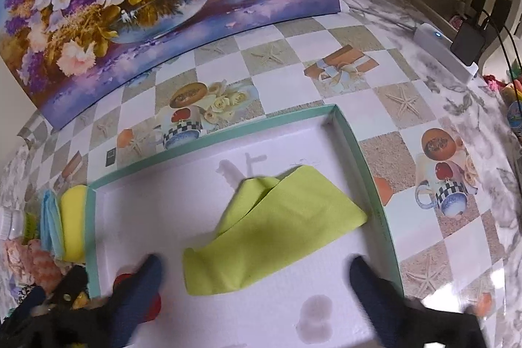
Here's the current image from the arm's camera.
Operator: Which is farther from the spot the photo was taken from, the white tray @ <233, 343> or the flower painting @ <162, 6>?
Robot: flower painting
